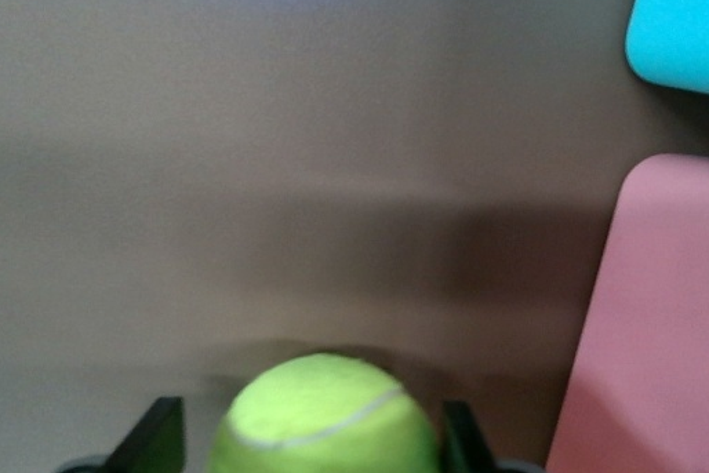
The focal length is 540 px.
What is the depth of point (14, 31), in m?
0.134
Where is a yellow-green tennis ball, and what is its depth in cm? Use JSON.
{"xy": [322, 466], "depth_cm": 12.7}
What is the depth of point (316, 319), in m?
0.163
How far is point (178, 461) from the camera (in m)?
0.151
